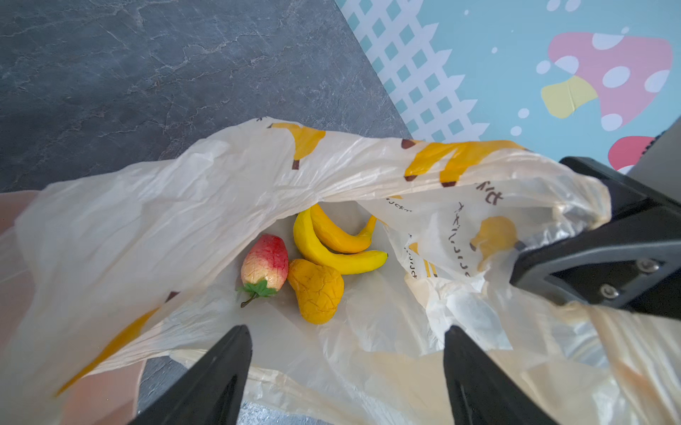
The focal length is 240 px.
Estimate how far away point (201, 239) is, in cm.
11.6
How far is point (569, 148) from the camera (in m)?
0.506
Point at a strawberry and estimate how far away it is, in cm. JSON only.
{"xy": [266, 261], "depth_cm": 26.5}
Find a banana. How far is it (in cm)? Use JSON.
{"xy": [365, 261], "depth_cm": 37.4}
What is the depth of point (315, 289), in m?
0.289
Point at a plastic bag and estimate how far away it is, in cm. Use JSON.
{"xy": [268, 173], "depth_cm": 14.0}
